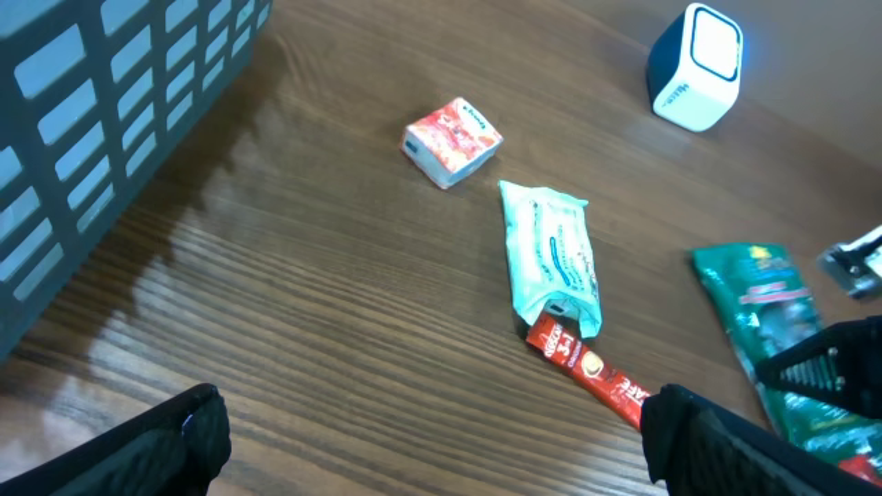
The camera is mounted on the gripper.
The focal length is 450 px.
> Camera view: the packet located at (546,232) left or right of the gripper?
right
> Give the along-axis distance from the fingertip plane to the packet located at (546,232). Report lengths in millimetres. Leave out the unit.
237
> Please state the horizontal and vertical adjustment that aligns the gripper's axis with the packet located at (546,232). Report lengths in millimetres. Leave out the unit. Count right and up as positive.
(79, -64)
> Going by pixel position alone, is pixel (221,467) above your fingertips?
no
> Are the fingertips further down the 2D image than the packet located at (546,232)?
yes
